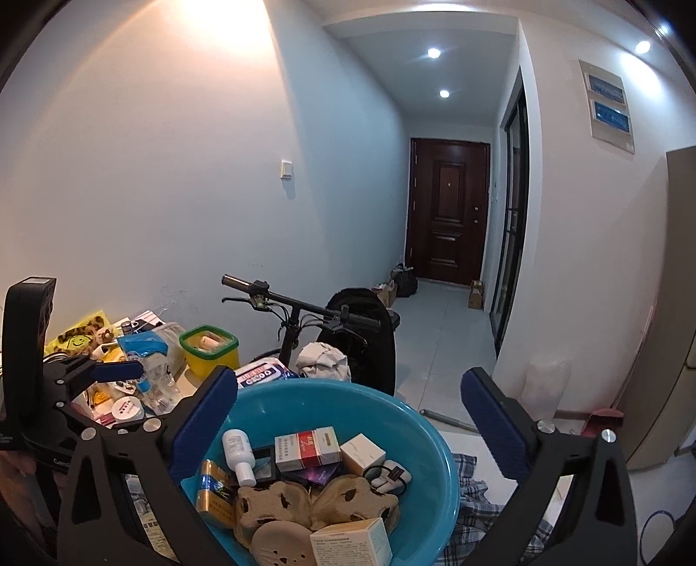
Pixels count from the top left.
The spot at (497, 311) and the spot at (540, 189): which one is nearer to the camera?
The spot at (540, 189)
So which is further, the spot at (363, 139) or the spot at (460, 169)?
The spot at (460, 169)
Tell me if the spot at (392, 178) is beyond 100 centimeters from the camera.
Yes
Looking from the camera, how much further away is the spot at (429, 121) than the spot at (262, 319), in cm?
195 centimeters
Estimate the real-world distance between the spot at (497, 311) and the spot at (429, 121). In cm, please.
285 centimeters
